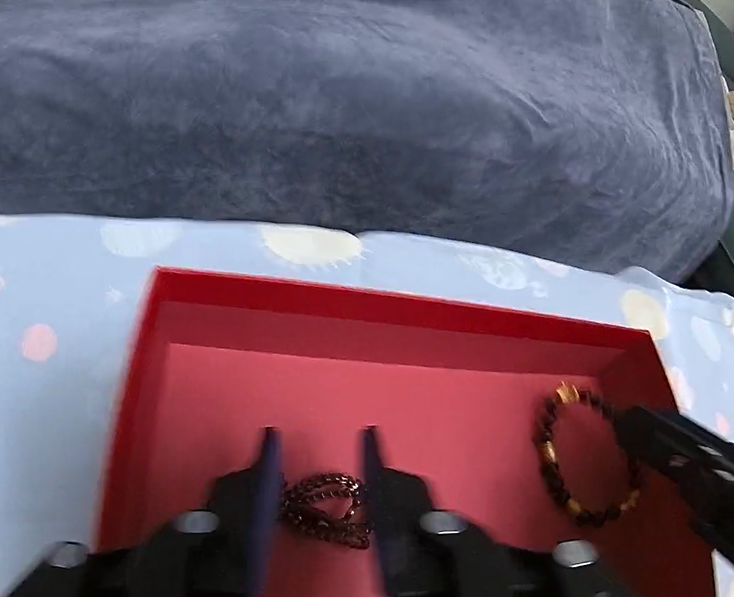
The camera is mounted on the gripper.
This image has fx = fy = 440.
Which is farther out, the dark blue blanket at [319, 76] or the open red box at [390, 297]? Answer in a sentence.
The dark blue blanket is farther.

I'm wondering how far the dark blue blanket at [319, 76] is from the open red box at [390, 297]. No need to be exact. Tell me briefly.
Estimated: 50 cm.

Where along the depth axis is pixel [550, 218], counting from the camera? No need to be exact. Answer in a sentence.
It's roughly 77 cm from the lens.

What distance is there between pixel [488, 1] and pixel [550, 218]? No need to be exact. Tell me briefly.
Somewhere around 50 cm.

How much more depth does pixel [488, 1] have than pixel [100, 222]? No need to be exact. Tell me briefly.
56 cm, approximately.

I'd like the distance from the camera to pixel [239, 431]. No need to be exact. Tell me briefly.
16 cm, roughly.

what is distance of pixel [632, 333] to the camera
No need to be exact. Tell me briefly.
Estimated at 20 cm.

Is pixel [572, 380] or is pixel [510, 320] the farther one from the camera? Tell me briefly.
Pixel [572, 380].

